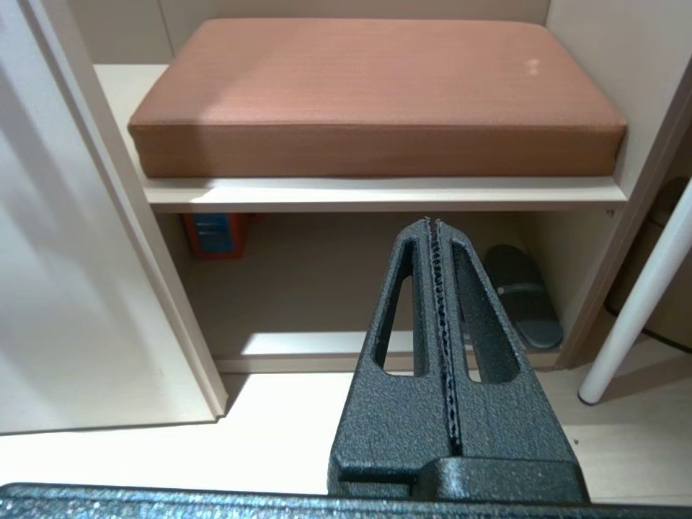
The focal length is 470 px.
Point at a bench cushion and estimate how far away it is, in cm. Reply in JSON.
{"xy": [288, 96], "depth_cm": 66.3}
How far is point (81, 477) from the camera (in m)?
0.77
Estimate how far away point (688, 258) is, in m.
0.86
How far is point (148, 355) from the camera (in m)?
0.70
